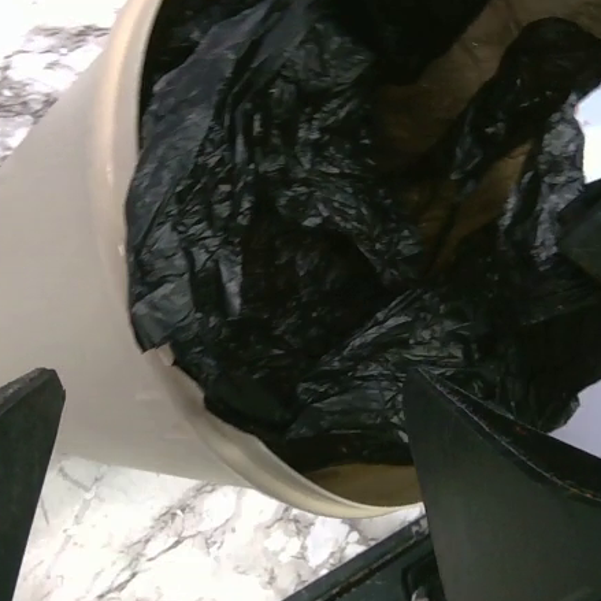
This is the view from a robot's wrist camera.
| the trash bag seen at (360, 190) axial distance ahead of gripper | 6.1 cm |
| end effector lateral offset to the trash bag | 3.8 cm right |
